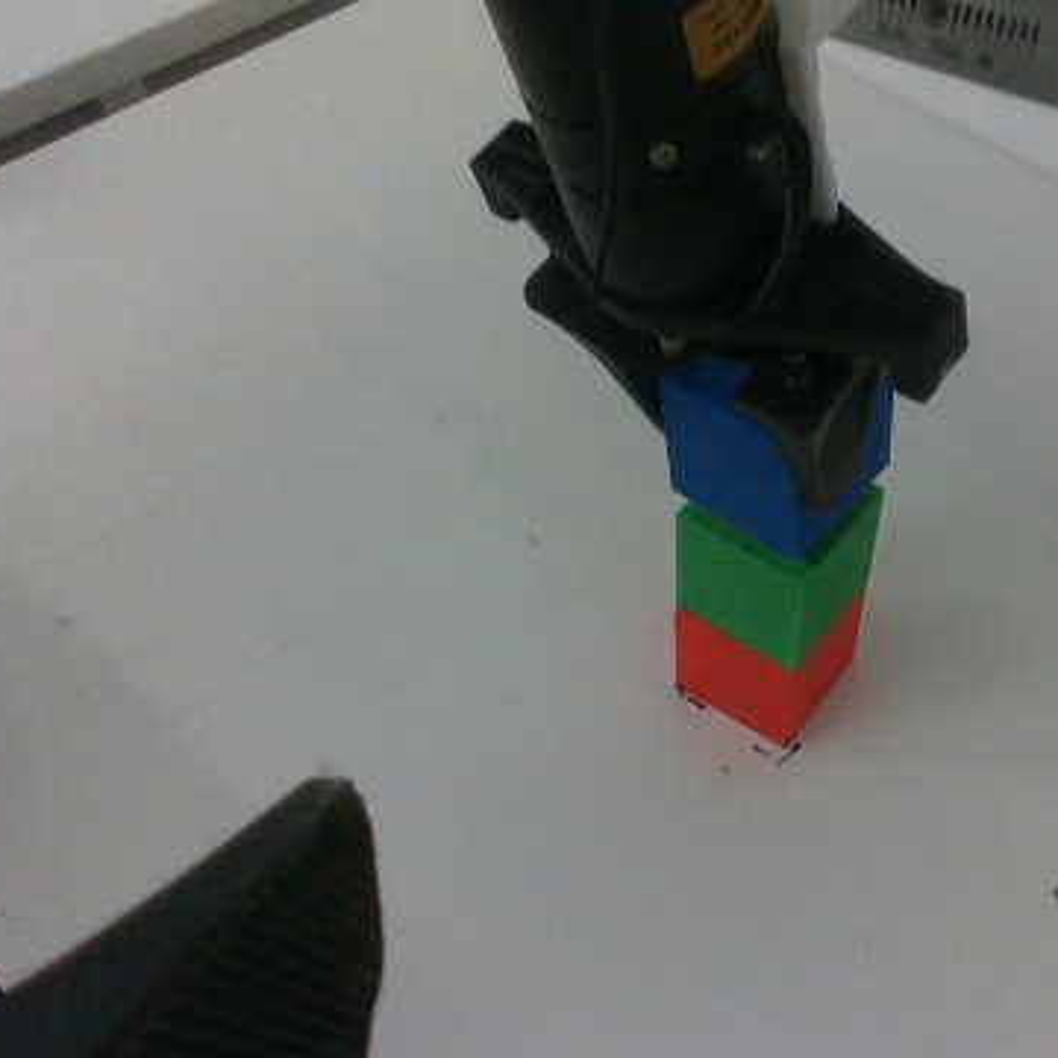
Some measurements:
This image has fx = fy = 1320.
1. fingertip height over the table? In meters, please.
0.32
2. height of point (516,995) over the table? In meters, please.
0.00
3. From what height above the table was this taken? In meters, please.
0.43
